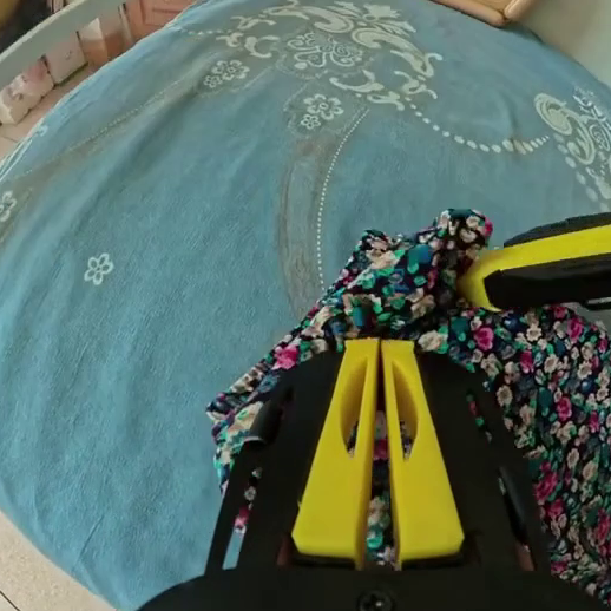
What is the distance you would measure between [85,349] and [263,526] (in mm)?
192

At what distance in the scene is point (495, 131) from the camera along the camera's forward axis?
299 mm

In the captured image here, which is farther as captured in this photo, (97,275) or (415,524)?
(97,275)

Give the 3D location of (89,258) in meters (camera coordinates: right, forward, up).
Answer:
(-0.158, 0.217, 0.038)

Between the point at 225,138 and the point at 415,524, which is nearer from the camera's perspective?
the point at 415,524

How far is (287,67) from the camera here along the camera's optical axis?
1.009 ft

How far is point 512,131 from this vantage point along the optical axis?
0.304 metres

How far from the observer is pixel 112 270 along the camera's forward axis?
8.45 inches

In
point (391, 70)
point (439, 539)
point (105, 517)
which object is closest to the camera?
point (439, 539)

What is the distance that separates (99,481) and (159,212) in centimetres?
18.3

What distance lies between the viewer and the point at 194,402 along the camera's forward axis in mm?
186

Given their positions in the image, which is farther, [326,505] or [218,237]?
[218,237]

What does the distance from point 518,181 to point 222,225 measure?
277mm

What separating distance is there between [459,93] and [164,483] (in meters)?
0.459

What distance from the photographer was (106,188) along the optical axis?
0.238 m

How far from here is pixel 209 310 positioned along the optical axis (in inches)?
8.19

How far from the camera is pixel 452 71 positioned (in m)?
0.337

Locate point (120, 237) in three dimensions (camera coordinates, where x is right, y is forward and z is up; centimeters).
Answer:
(-13.5, 22.4, 5.2)

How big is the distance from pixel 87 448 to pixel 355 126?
1.052ft

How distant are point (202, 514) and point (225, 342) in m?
0.103

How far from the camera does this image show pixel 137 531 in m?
0.155

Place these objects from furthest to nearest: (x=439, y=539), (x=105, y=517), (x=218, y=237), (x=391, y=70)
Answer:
(x=391, y=70) → (x=218, y=237) → (x=105, y=517) → (x=439, y=539)

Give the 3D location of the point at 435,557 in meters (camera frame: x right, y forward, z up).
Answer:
(0.024, 0.050, -0.051)
